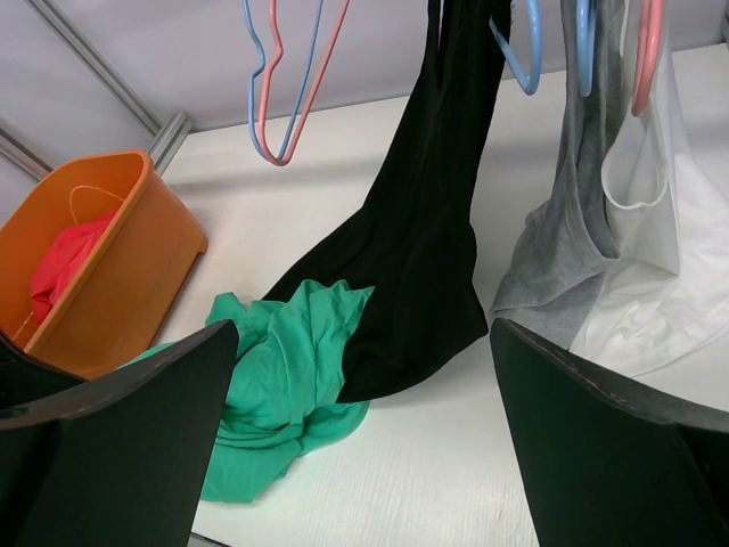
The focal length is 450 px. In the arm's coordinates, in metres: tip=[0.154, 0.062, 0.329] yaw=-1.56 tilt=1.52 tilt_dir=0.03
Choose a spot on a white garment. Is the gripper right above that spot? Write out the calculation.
White garment: pixel (658, 310)
Spot straight below the gripper: (494, 500)
Offset right in the picture: about 0.179 m
Offset up in the picture: about 0.146 m
Picture right, in the arm's axes = (cos(yaw), sin(yaw)) = (cos(-1.56), sin(-1.56)) = (0.011, -1.000)
Picture up, in the arm's axes = (-sin(yaw), cos(yaw)) = (1.000, 0.011)
Move = offset right * picture right + offset up * picture up = 0.179 * (0.011, -1.000) + 0.146 * (1.000, 0.011) = (0.148, -0.177) m
Target = tip + move = (0.154, 0.062) + (0.148, -0.177) = (0.302, -0.115) m
Length of the move = sqrt(0.148^2 + (-0.177)^2) = 0.231 m
Lined up (within 0.02 m)? 0.231 >= 0.02, so no
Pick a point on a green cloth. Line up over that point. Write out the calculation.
Green cloth: pixel (281, 413)
Spot straight below the gripper: (494, 500)
Offset right in the picture: about -0.188 m
Offset up in the picture: about 0.082 m
Picture right, in the arm's axes = (cos(yaw), sin(yaw)) = (cos(-1.56), sin(-1.56)) = (0.011, -1.000)
Picture up, in the arm's axes = (-sin(yaw), cos(yaw)) = (1.000, 0.011)
Move = offset right * picture right + offset up * picture up = -0.188 * (0.011, -1.000) + 0.082 * (1.000, 0.011) = (0.080, 0.189) m
Target = tip + move = (0.154, 0.062) + (0.080, 0.189) = (0.234, 0.251) m
Length of the move = sqrt(0.080^2 + 0.189^2) = 0.205 m
Lined up before the move (within 0.02 m)? 0.205 >= 0.02, so no
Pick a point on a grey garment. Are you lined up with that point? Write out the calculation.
Grey garment: pixel (565, 250)
Spot straight below the gripper: (494, 500)
Offset right in the picture: about 0.100 m
Offset up in the picture: about 0.152 m
Picture right, in the arm's axes = (cos(yaw), sin(yaw)) = (cos(-1.56), sin(-1.56)) = (0.011, -1.000)
Picture up, in the arm's axes = (-sin(yaw), cos(yaw)) = (1.000, 0.011)
Move = offset right * picture right + offset up * picture up = 0.100 * (0.011, -1.000) + 0.152 * (1.000, 0.011) = (0.153, -0.098) m
Target = tip + move = (0.154, 0.062) + (0.153, -0.098) = (0.307, -0.036) m
Length of the move = sqrt(0.153^2 + (-0.098)^2) = 0.182 m
Lined up (within 0.02 m)? 0.182 >= 0.02, so no
